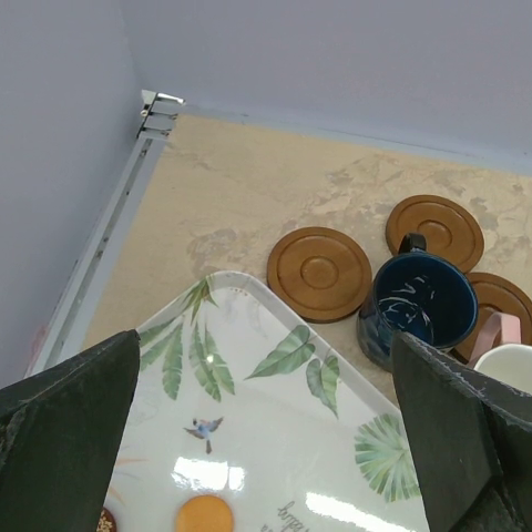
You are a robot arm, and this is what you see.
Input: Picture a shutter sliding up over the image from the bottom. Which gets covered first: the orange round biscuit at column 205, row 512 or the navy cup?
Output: the orange round biscuit
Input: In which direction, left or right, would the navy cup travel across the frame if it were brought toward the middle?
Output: left
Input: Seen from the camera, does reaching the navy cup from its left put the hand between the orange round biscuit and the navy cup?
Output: yes
